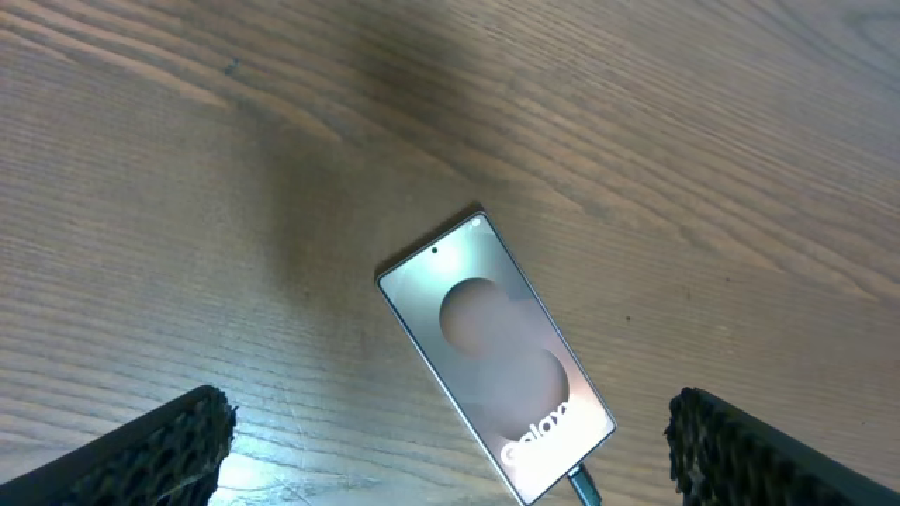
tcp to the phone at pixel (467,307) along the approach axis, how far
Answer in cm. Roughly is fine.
15

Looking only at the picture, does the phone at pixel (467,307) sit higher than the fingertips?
yes

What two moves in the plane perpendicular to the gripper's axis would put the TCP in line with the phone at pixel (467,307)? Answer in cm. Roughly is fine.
1 to the right, 7 down

